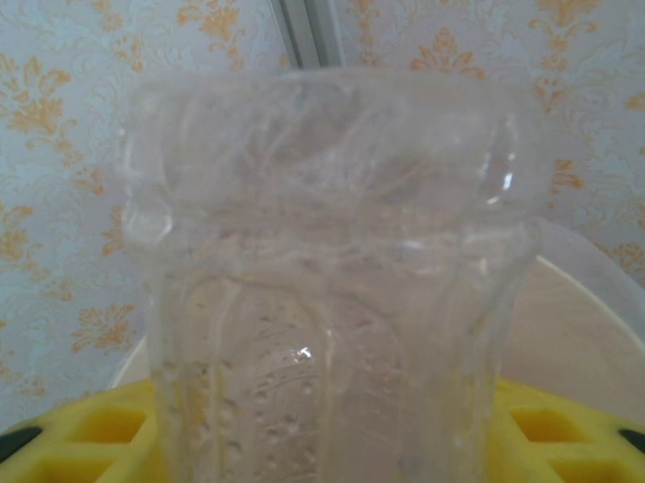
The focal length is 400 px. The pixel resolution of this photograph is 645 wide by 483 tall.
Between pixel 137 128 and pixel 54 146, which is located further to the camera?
pixel 137 128

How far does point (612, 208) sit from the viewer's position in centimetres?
24.7

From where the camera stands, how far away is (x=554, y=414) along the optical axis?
70 mm

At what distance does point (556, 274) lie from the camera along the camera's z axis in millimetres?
194

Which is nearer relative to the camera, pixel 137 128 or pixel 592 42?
pixel 592 42

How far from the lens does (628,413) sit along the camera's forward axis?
6.62 inches

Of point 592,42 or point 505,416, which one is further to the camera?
point 592,42

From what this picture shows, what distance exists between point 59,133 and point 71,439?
10.41 inches

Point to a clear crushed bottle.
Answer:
[333, 253]

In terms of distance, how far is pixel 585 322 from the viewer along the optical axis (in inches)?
7.44

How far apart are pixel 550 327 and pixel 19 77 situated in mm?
345

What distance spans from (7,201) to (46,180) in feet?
0.09

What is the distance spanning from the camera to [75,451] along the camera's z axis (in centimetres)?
5.8

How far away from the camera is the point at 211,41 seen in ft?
0.99

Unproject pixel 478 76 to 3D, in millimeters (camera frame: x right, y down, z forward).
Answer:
(101, -107, 260)

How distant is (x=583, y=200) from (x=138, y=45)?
32.1 centimetres

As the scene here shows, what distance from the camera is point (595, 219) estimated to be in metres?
0.26

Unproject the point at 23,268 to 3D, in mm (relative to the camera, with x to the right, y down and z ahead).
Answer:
(-221, 22, 284)
